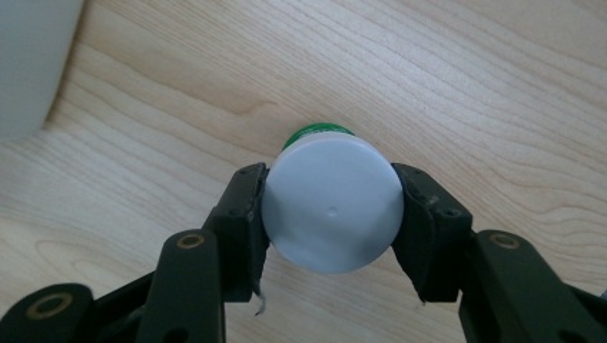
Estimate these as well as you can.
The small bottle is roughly 3.9 cm across.
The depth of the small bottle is 8.5 cm.
